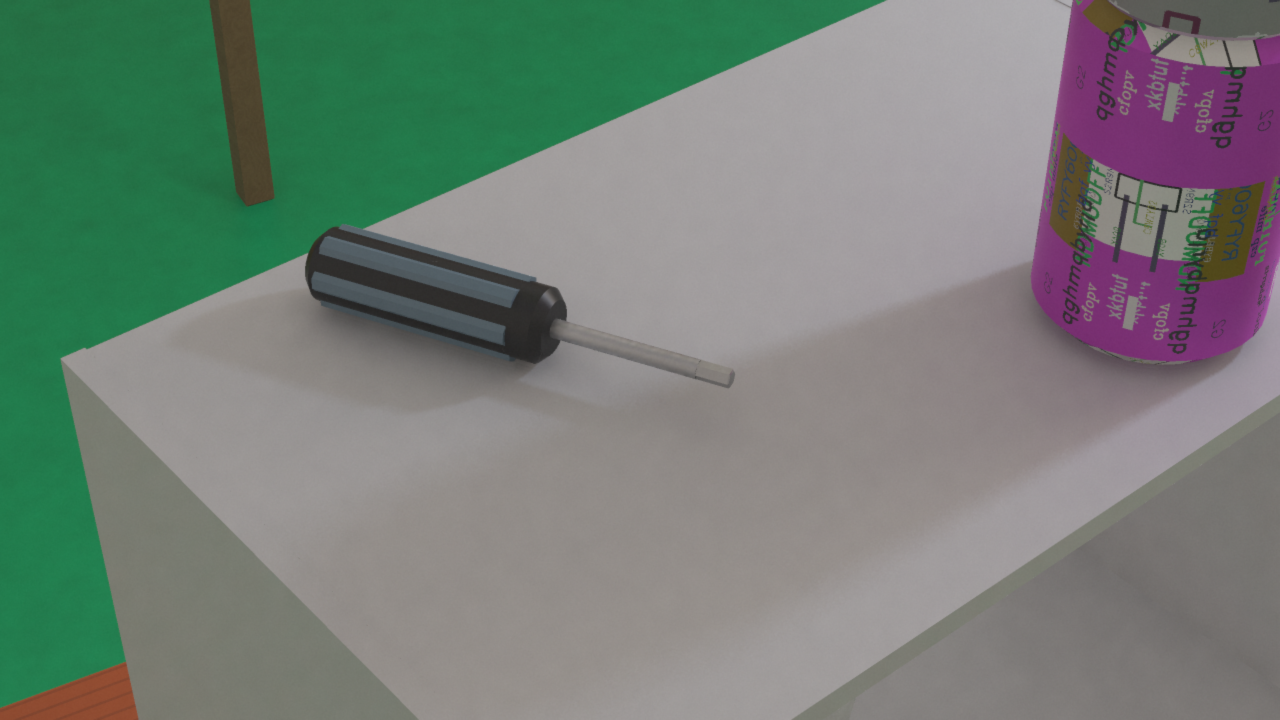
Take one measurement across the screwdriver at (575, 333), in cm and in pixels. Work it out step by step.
Actual size ≈ 13.3 cm
Edges: (307, 257), (733, 379)
Size in pixels = √((733 − 307)² + (379 − 257)²) = 443 px
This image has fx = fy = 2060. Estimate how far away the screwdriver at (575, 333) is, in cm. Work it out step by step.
Distance from the camera = focal length × actual size ÷ size in pixels = 2060 × 13.3 ÷ 443 = 61.8 cm
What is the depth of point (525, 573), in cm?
53.0
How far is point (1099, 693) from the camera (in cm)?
82.4
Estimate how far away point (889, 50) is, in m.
0.74
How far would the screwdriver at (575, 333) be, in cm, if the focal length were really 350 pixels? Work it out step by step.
Distance from the camera = focal length × actual size ÷ size in pixels = 350 × 13.3 ÷ 443 = 10.5 cm
